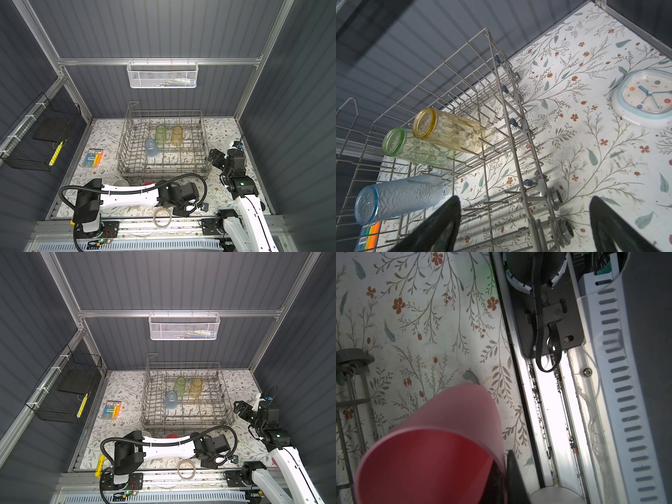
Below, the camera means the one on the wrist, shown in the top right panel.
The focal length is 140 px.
Which way should you move, and how far in each direction, so you point directly at the clock at pixel (651, 97)? No need to be exact.
Right by 22 cm, then up by 1 cm.

How far forward is the clock at pixel (651, 97), measured from the fingertips along where the gripper points? No need to be exact.
17 cm.

